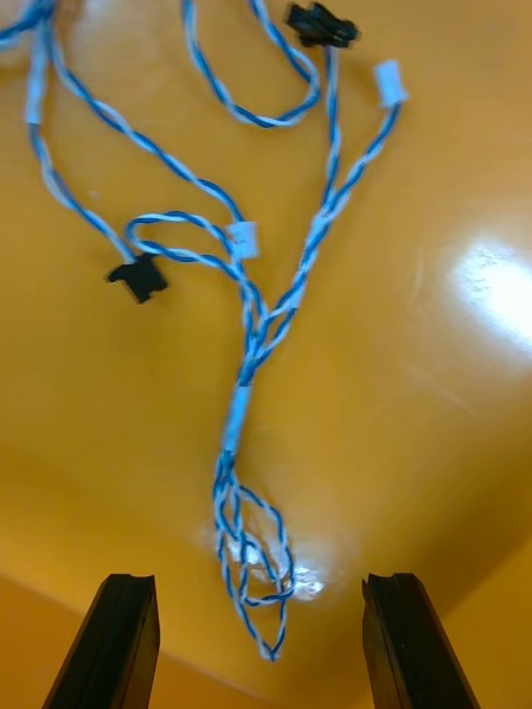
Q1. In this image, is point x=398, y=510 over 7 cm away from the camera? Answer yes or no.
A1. Yes

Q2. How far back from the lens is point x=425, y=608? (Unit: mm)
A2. 88 mm

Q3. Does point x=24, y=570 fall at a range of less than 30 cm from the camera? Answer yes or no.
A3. Yes

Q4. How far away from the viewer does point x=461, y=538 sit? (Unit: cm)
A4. 15.0 cm

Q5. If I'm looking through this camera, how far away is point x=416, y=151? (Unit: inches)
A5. 4.4 in

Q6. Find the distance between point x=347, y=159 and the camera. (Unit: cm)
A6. 11.2 cm

